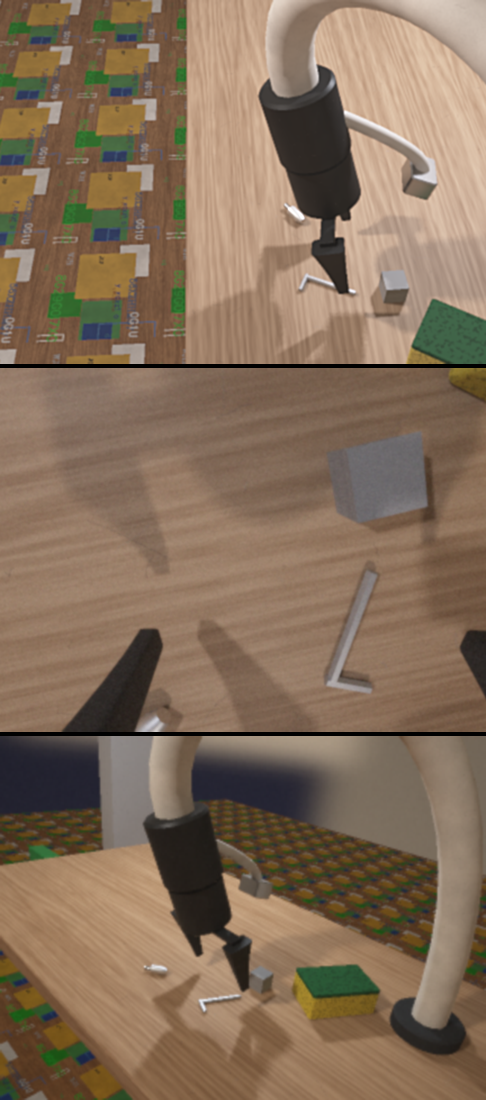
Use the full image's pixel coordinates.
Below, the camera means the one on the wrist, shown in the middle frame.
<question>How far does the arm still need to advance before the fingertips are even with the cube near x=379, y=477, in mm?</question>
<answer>The cube near x=379, y=477: 23 millimetres.</answer>
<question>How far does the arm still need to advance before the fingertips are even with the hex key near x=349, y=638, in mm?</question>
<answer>The hex key near x=349, y=638: 20 millimetres.</answer>
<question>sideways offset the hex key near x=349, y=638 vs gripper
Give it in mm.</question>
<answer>Around 20 millimetres to the right.</answer>
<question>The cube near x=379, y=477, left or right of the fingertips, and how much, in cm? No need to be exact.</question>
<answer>About 2 centimetres to the right, I think.</answer>
